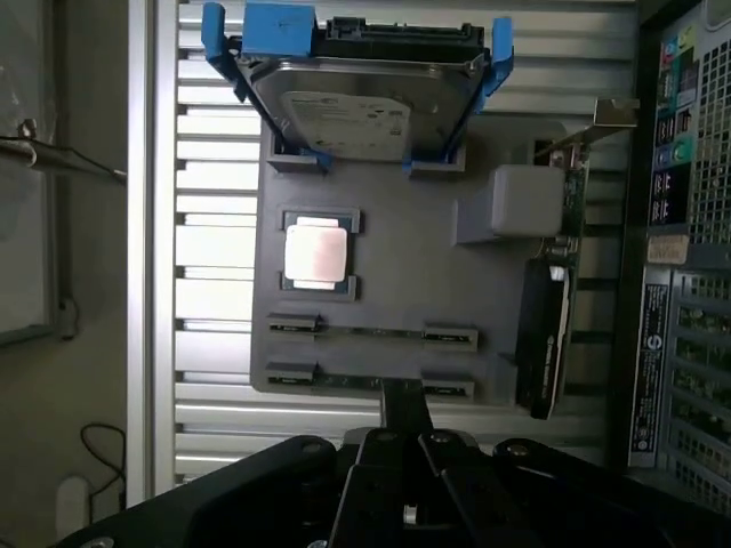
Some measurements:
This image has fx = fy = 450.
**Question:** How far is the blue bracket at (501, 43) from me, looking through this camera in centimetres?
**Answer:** 15.9 cm

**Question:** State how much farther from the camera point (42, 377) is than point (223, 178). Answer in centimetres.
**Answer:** 87.4 cm

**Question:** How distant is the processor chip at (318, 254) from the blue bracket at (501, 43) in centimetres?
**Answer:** 18.3 cm

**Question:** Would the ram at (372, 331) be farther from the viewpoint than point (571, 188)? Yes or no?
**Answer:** yes

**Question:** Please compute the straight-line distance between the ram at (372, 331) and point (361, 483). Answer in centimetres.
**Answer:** 24.0 cm

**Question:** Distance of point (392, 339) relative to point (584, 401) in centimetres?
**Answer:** 15.0 cm

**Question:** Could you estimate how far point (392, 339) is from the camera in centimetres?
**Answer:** 32.4 cm

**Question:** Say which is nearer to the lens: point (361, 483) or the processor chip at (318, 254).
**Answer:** point (361, 483)

